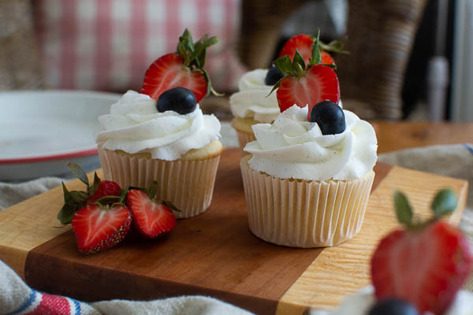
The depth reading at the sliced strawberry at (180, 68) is 49.5 cm.
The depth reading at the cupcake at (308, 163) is 44.4 cm.
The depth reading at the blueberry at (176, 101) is 47.7 cm.
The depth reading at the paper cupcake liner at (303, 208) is 45.2 cm.
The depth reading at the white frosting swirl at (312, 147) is 43.8 cm.
